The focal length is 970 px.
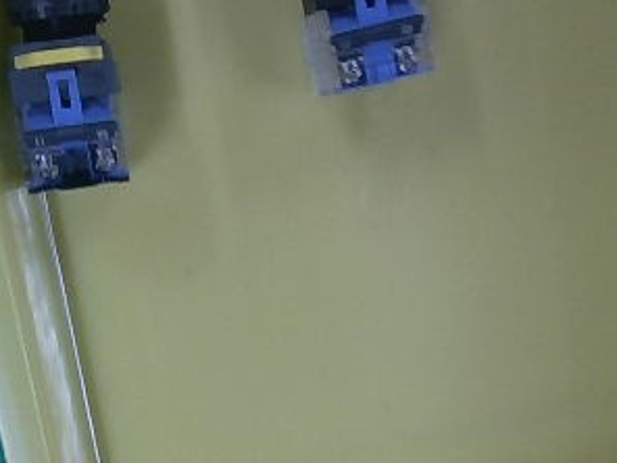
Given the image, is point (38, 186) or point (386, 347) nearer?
point (38, 186)

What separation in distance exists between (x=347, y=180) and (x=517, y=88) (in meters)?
0.060

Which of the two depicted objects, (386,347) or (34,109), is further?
(386,347)

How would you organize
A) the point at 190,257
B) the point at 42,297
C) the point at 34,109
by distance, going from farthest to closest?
the point at 190,257 → the point at 42,297 → the point at 34,109

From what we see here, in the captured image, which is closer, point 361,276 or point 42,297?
point 42,297

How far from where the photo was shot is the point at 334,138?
1.027 feet

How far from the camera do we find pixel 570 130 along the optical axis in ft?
1.066

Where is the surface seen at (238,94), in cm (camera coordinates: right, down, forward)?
(-2.2, -4.2, 30.6)

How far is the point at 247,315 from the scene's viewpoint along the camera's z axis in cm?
31.6

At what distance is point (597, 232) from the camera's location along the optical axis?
331mm

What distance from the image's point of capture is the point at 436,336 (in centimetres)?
32.8

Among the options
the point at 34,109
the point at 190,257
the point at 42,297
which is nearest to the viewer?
the point at 34,109

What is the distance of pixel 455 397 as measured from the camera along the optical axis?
1.090 ft

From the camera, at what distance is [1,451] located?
287 mm

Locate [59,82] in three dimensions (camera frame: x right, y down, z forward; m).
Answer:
(-0.069, -0.041, 0.269)

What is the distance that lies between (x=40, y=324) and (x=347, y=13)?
0.417ft

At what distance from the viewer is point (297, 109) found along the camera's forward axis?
1.016 ft

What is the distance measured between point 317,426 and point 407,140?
99 millimetres

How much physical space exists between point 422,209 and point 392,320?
0.122 ft

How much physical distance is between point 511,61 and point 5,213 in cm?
16.3

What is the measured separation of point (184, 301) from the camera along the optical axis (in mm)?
312

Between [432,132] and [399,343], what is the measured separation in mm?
69

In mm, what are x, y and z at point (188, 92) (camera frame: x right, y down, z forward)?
(-37, -43, 303)
